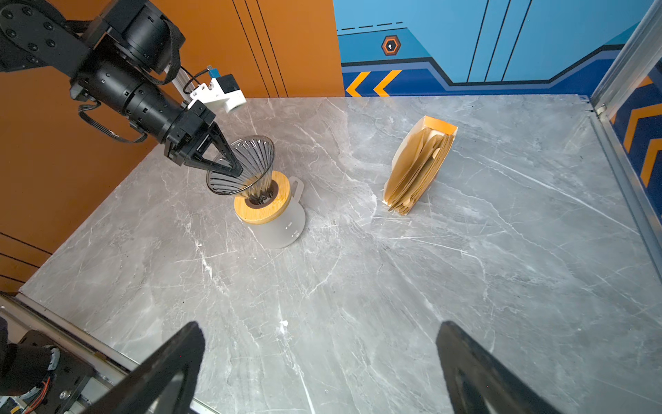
Input: Would it be wrong to deny that the orange strip seen at [440, 126] is to the right of the translucent white jug seen at [283, 229], from the camera's perspective?
Output: Yes.
Input: For someone facing the lens head-on, which arm, right or left, could reach the orange strip seen at [440, 126] without crossing their body?
Output: Left.
Input: If the translucent white jug seen at [283, 229] were slid left in the camera's view with the gripper held still, would the two get closer?
Output: No.
